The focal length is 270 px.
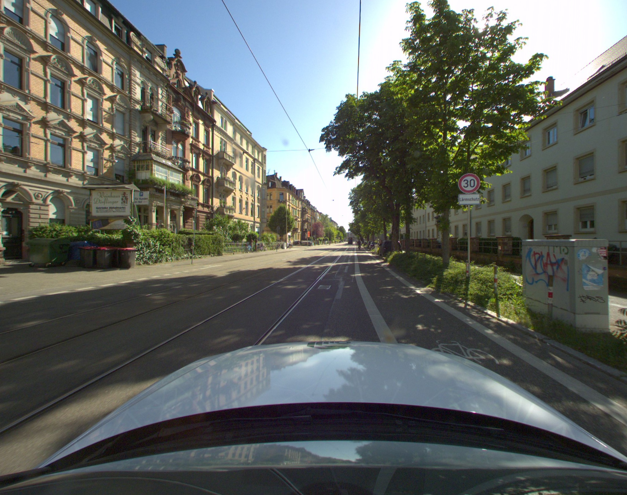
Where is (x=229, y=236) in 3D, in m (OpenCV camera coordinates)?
(-8.43, -1.16, 27.45)

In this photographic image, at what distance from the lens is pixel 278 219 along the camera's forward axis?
57.3m

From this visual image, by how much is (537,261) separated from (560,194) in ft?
55.6

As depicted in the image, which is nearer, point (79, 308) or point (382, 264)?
point (79, 308)

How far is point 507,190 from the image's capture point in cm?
2315

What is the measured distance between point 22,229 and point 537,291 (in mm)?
23869

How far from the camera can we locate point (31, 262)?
1543 centimetres

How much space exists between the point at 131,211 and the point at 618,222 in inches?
1038

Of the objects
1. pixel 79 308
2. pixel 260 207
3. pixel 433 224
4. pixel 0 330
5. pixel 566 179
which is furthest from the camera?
pixel 260 207

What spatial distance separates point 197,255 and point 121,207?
268 inches

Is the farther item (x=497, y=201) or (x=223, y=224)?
(x=223, y=224)

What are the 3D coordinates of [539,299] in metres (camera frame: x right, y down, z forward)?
(4.54, 1.02, 5.21)

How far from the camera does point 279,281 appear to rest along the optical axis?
9.85m

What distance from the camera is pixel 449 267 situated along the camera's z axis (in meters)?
9.09

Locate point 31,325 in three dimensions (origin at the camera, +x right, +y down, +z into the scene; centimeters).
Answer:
(-510, 140, 515)

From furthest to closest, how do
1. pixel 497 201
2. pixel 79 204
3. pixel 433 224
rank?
pixel 433 224 > pixel 497 201 > pixel 79 204

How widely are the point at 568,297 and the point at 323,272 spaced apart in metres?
9.08

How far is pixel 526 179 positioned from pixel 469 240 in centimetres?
911

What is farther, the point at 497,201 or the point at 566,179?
the point at 497,201

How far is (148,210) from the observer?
74.3 ft

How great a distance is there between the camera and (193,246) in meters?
21.4

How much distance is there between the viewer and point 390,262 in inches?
693

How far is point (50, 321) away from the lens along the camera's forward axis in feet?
17.4
